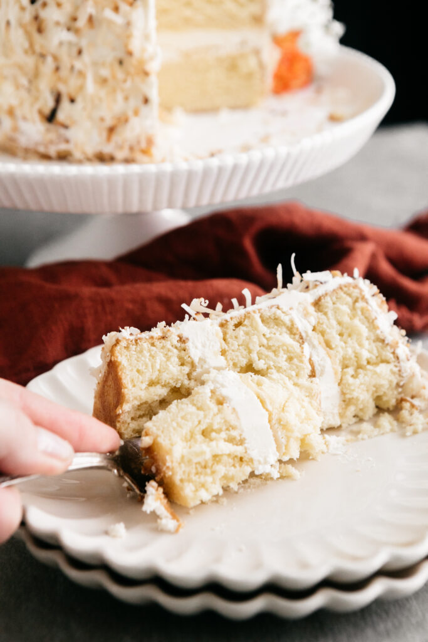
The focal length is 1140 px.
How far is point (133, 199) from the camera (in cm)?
62.2
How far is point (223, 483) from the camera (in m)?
0.481
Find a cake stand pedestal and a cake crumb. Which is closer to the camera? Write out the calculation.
Cake stand pedestal: at (108, 236), depth: about 75.1 cm
Cake crumb: at (160, 508), depth: about 46.3 cm
Depths: 46.3 < 75.1
Closer to the camera: cake crumb
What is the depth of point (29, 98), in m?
0.653
